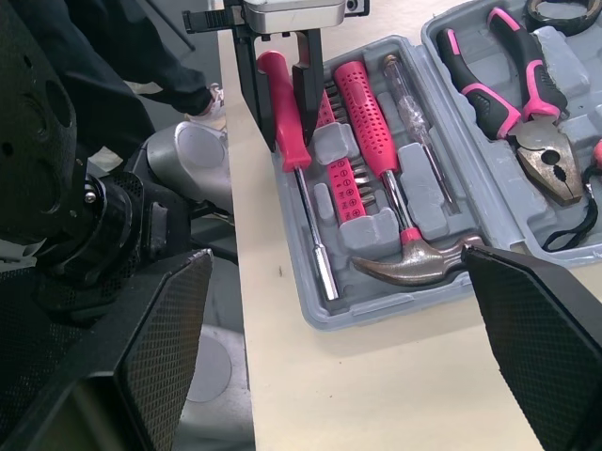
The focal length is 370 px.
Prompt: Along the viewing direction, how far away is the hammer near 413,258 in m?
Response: 0.207 m

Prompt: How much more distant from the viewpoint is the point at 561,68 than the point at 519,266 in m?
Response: 0.147 m

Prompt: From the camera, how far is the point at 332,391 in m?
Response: 0.219 m

